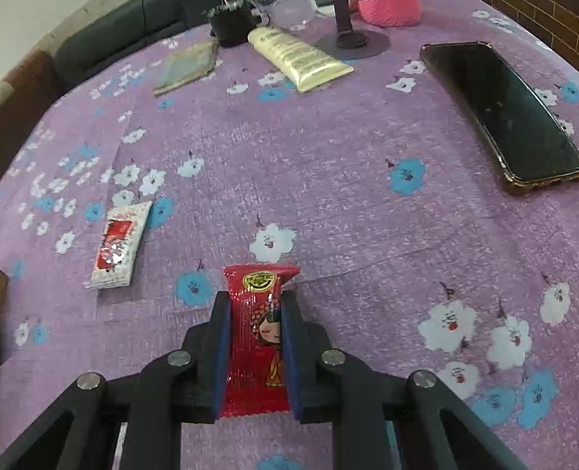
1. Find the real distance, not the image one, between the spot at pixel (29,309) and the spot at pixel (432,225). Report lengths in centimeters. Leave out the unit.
30.4
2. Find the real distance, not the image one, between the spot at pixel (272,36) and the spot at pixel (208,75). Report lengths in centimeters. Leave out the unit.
8.8
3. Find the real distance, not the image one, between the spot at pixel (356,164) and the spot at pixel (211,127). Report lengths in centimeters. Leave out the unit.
12.9
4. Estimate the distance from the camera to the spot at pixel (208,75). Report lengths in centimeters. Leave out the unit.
29.6
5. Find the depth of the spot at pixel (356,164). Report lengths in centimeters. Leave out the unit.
17.3
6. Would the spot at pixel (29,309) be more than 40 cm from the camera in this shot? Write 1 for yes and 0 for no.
0
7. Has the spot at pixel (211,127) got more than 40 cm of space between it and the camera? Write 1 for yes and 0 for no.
0
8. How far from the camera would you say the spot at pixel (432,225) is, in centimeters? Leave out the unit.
14.1
